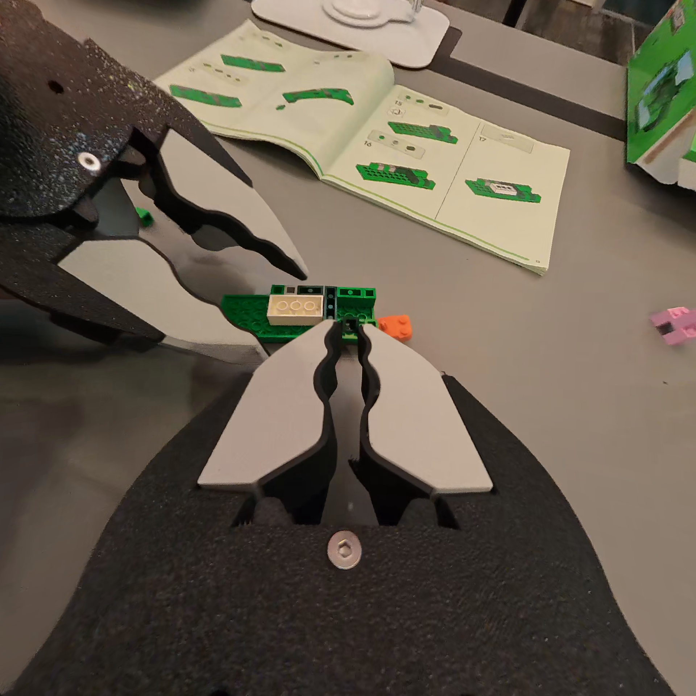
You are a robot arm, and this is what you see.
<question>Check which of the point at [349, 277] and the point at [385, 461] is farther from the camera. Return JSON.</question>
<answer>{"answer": "point at [349, 277]"}</answer>
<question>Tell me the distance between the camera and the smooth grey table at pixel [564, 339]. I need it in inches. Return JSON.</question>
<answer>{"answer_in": 8.3}</answer>
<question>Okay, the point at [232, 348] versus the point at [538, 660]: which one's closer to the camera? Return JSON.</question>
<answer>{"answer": "point at [538, 660]"}</answer>
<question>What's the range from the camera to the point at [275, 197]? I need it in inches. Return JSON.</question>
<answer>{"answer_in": 9.3}</answer>
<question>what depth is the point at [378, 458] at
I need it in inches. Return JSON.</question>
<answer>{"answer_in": 2.7}</answer>
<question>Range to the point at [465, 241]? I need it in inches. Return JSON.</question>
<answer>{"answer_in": 9.4}</answer>
